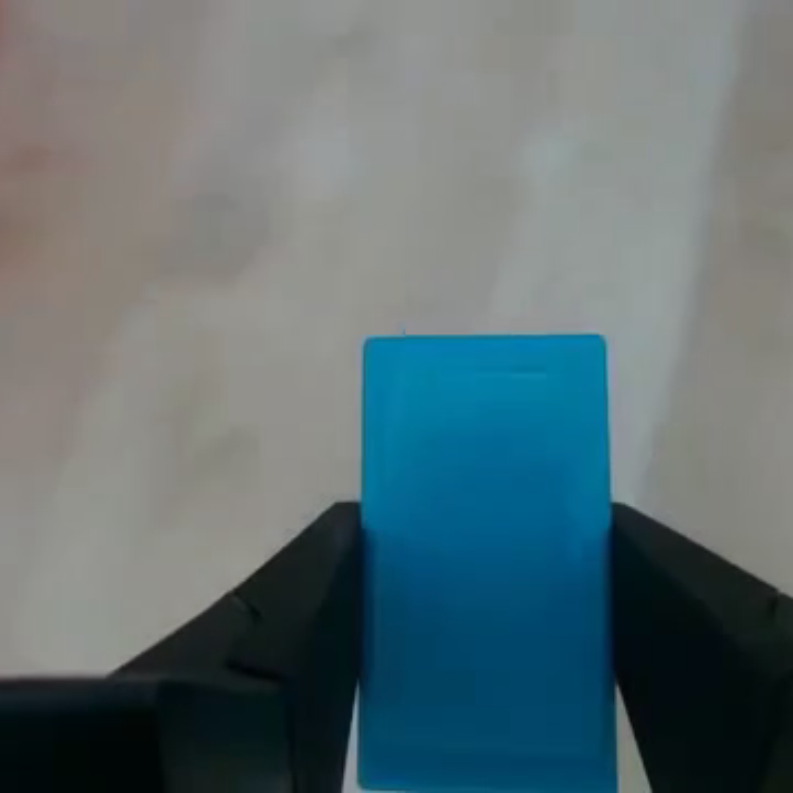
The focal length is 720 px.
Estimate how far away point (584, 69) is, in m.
0.19
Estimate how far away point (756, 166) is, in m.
0.19
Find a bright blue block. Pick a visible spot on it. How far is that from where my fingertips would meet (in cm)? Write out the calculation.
Where the fingertips would meet: at (477, 528), depth ≈ 11.0 cm
Bright blue block: at (485, 461), depth ≈ 9.5 cm
Forward = object depth − fingertip depth = 9.5 − 11.0 = -1.5 cm
Right of the fingertips ≈ 0.0 cm
Down from the fingertips ≈ -1.1 cm
Total distance = √(forward² + right² + down²) = √((-1.5)² + 0.0² + (-1.1)²) = 1.9 cm
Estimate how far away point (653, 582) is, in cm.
8.4
